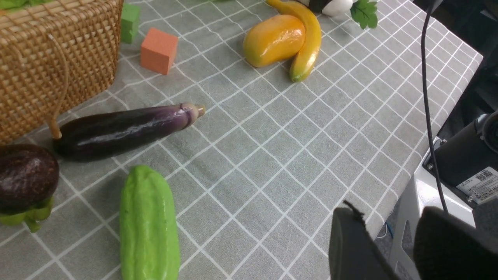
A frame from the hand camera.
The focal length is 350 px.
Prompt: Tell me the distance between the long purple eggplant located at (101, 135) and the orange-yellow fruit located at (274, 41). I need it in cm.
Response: 26.2 centimetres

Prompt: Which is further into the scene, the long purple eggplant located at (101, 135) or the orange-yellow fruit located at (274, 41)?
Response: the orange-yellow fruit

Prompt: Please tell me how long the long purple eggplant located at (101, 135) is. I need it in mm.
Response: 149 millimetres

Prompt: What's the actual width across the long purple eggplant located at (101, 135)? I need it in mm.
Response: 39 millimetres

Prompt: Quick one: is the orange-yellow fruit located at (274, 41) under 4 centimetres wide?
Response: nope

